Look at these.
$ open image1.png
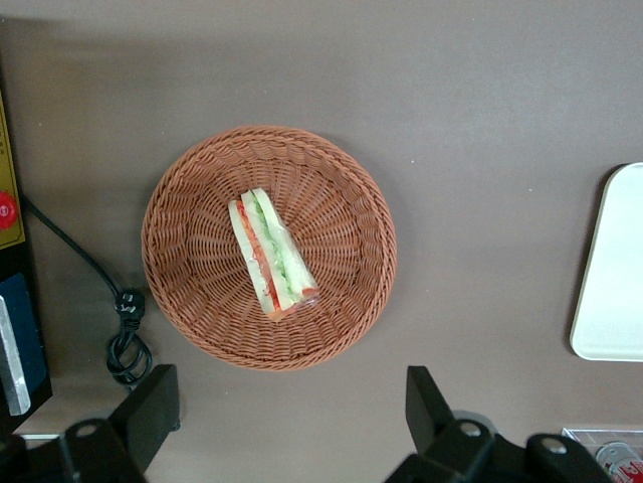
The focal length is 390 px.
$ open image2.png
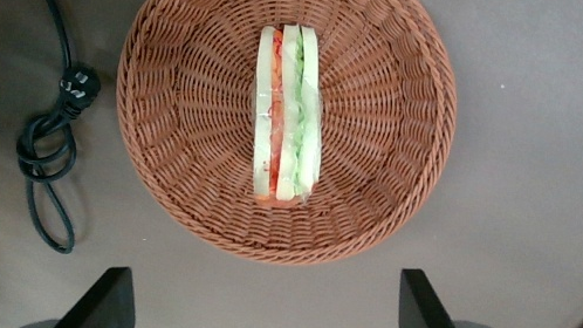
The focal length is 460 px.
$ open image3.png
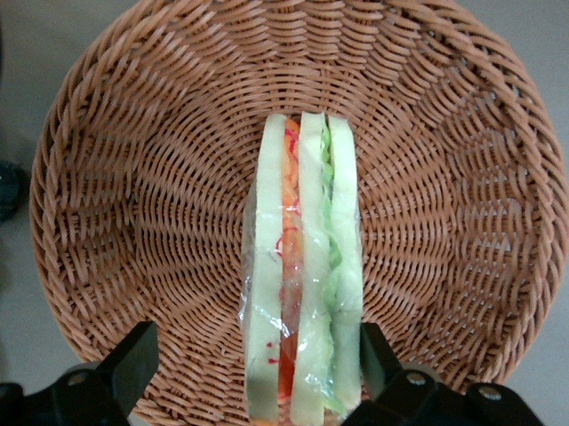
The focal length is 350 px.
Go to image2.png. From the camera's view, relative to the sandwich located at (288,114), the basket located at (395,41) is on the right.
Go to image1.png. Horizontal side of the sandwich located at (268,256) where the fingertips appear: right
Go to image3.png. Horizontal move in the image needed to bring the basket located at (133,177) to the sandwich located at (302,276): right.
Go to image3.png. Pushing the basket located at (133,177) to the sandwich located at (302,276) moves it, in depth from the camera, closer
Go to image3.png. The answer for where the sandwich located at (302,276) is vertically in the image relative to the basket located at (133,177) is down.
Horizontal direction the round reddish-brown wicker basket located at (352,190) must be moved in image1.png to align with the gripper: left.
